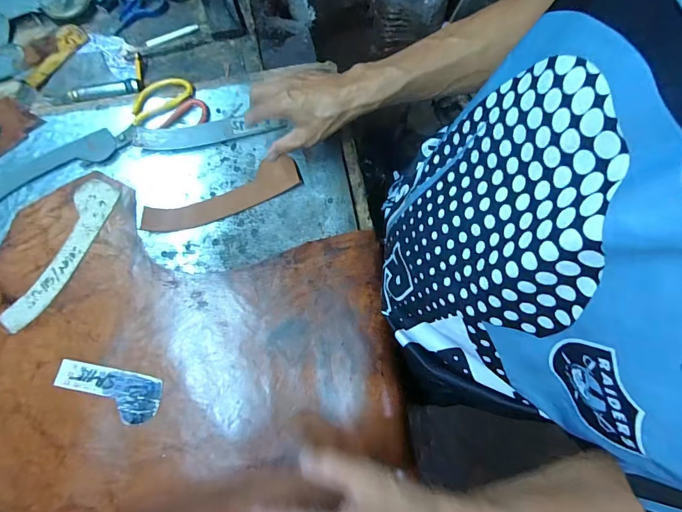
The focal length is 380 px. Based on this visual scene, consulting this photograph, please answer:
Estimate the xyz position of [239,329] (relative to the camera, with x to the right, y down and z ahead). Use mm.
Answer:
(-124, 89, 458)

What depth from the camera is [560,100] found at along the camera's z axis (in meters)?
0.218

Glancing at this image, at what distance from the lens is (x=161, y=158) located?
0.514 m

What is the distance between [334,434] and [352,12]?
1806mm

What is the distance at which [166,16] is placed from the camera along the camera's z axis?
1.987 feet

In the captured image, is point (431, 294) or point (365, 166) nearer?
point (431, 294)

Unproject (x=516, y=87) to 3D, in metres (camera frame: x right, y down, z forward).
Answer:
(0.119, -0.114, 0.255)

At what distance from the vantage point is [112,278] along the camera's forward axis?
0.467 metres

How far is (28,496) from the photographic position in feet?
1.311

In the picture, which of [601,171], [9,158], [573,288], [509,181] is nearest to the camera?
[601,171]

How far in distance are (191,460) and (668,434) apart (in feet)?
1.383

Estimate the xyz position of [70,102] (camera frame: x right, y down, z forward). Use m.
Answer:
(-0.399, -0.226, 0.538)

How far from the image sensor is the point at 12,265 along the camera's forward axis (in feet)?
1.536

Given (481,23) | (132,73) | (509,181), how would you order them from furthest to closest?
(132,73) > (481,23) > (509,181)

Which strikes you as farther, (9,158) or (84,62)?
(84,62)

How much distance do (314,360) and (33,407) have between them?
0.325 meters

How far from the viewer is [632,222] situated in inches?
6.99

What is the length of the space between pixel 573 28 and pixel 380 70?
221mm

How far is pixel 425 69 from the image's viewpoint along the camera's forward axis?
392 mm

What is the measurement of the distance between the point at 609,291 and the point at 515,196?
8.5 cm

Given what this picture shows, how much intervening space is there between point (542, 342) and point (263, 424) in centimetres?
31.1

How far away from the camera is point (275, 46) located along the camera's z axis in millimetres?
1022

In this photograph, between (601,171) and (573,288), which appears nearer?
(601,171)
